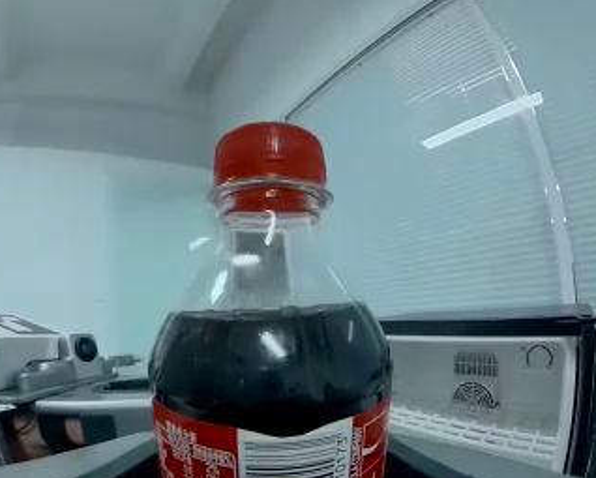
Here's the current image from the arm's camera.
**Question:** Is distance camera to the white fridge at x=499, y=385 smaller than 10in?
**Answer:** No.

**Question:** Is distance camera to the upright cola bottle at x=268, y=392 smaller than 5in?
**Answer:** Yes.

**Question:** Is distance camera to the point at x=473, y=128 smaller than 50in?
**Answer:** Yes.

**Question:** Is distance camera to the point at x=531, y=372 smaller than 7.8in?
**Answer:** No.

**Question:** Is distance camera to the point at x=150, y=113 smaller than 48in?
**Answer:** No.

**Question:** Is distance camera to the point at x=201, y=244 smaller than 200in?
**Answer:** Yes.

